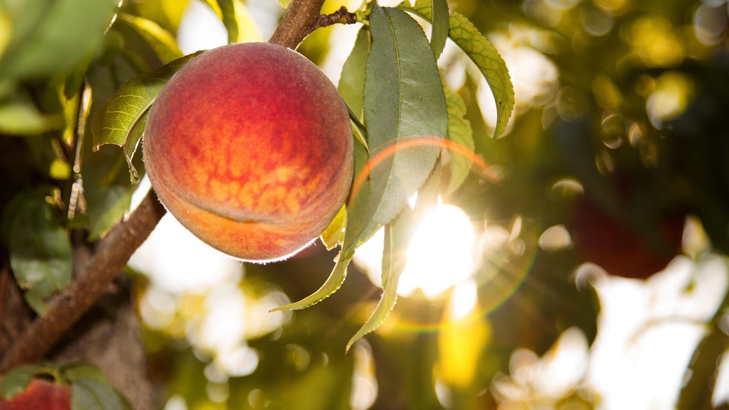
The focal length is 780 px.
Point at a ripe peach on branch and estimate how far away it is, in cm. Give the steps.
Pixel: (250, 150)
Endpoints: (206, 52), (296, 251)
Size in pixels = √((296 - 206)² + (251 - 52)²) = 218 px
True size ≈ 7.4 cm
Distance from the camera = focal length × true size / size in pixels = 780 × 7.4 / 218 = 26.5 cm
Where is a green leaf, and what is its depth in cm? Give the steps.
Pixel: (400, 115)
Endpoints: (391, 220), (404, 12)
Size in pixels = √((404 - 391)² + (220 - 12)²) = 208 px
True size ≈ 7.0 cm
Distance from the camera = focal length × true size / size in pixels = 780 × 7.0 / 208 = 26.2 cm
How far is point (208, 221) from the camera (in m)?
0.282
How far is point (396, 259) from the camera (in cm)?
27.4
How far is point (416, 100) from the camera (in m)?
0.266
